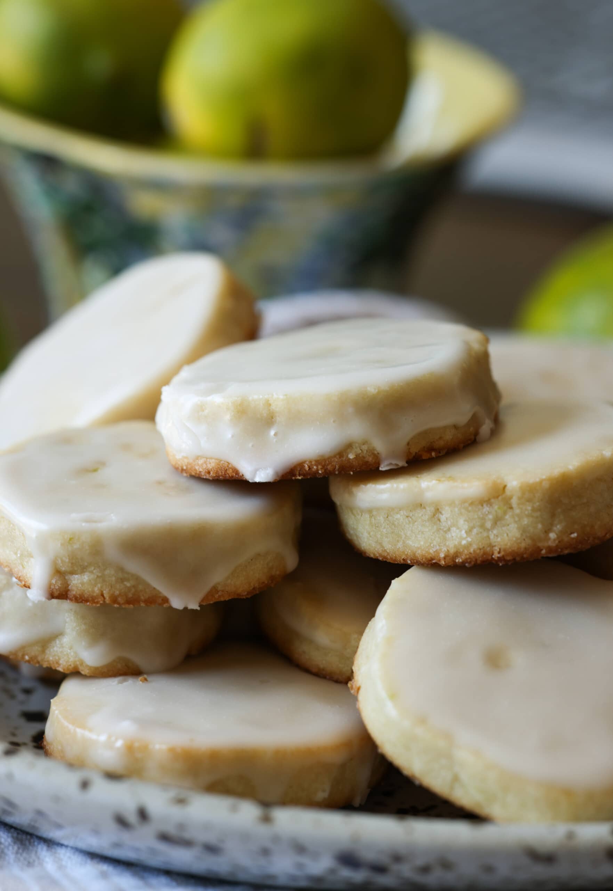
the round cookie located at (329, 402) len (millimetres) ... 51
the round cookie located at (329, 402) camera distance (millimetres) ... 229
